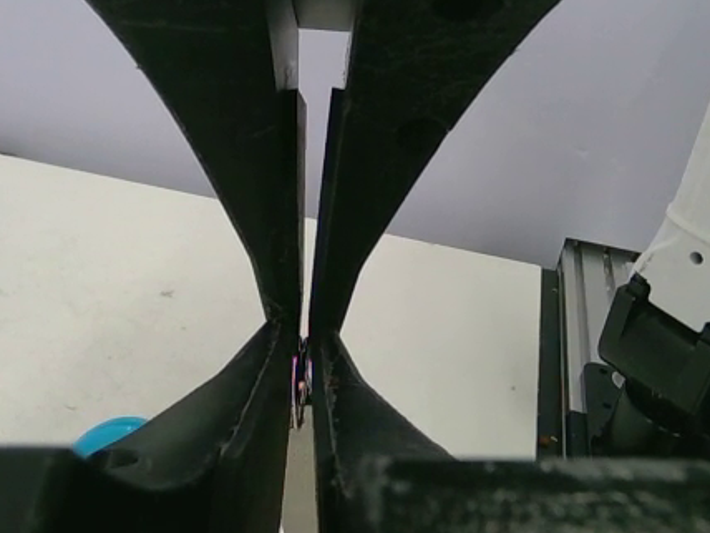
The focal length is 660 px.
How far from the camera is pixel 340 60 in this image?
0.66 metres

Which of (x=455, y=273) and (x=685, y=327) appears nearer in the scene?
(x=685, y=327)

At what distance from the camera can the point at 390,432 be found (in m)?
0.09

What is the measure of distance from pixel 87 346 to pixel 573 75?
493 mm

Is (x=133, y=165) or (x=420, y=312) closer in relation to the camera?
(x=420, y=312)

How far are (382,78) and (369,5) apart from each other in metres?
0.02

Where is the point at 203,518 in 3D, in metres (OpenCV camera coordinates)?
(-0.014, 0.024, 0.060)

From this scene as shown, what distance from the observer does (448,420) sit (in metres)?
0.47

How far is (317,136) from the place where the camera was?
71.1 cm

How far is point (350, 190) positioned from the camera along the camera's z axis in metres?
0.12

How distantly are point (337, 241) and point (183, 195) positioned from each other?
631mm

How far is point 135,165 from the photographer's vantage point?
2.589ft

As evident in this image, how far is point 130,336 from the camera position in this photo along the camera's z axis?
20.13 inches

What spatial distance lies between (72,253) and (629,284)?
0.48m

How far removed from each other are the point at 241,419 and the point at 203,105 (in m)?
0.05

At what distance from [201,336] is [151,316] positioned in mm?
50

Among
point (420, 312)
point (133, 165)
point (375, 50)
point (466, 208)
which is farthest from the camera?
point (133, 165)

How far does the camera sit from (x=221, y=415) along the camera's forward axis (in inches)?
3.53

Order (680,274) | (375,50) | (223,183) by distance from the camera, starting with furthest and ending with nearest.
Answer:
1. (680,274)
2. (223,183)
3. (375,50)

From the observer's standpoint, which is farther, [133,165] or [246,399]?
[133,165]

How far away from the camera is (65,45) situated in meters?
0.73

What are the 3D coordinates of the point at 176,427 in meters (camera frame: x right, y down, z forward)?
(-0.024, 0.021, 0.085)

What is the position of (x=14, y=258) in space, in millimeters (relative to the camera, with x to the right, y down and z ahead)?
(-314, -8, 583)
